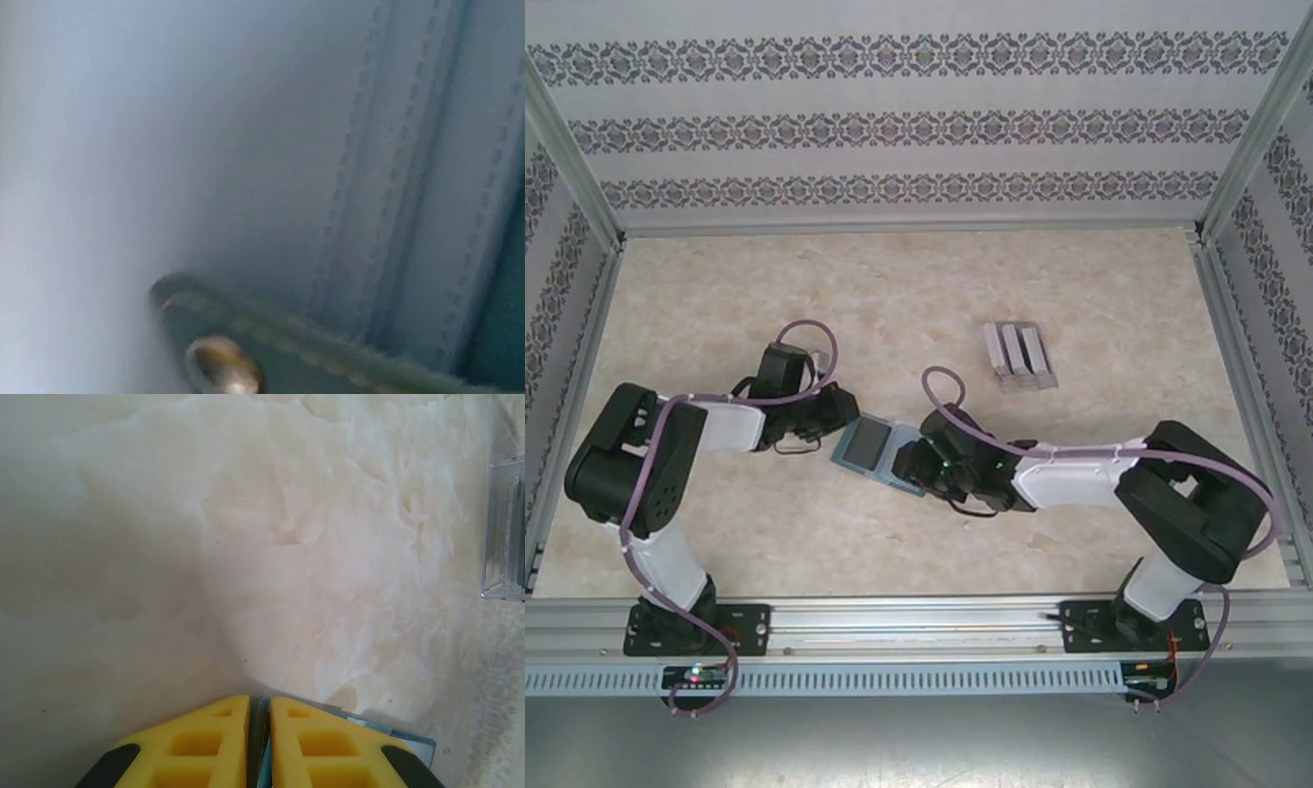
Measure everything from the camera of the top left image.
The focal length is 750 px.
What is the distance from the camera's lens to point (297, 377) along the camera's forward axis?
82mm

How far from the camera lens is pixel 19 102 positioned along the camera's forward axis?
0.098 m

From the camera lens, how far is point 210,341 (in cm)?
8.5

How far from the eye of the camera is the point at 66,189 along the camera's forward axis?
96 millimetres

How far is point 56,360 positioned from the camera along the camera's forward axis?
102 mm

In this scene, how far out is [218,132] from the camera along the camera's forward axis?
85 millimetres

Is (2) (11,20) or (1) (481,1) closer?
(1) (481,1)

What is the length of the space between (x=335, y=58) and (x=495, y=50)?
1.5 cm

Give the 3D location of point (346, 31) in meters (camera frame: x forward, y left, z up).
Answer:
(0.078, -0.008, 0.016)

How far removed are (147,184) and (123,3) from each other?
2.2 centimetres

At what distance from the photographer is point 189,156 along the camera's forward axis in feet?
0.287

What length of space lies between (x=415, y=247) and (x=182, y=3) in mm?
37

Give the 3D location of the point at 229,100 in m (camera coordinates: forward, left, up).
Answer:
(0.084, 0.004, 0.011)

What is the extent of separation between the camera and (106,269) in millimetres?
95

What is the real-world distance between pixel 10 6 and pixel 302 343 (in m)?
0.058

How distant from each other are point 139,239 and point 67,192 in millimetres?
12

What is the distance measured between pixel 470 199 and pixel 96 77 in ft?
0.148

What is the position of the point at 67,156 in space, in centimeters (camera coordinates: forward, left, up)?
(9.5, 2.5, 0.5)

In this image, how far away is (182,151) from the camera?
0.088 metres
